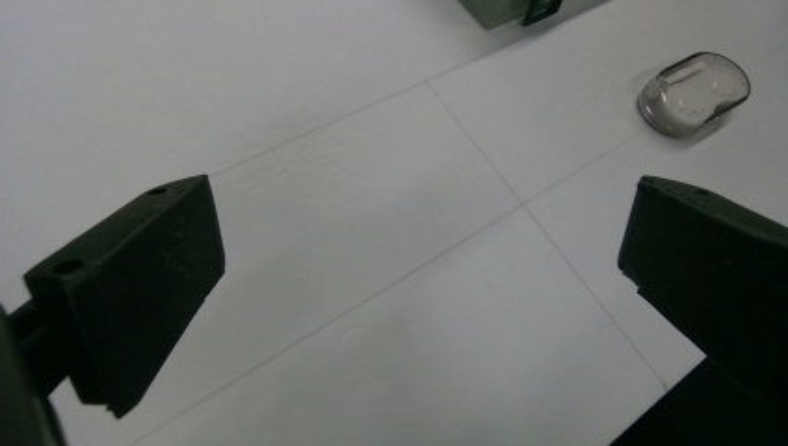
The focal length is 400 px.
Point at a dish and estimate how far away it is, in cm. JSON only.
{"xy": [694, 91], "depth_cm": 23.2}
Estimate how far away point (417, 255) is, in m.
0.195
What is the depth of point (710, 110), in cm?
22.7
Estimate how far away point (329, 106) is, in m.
0.224
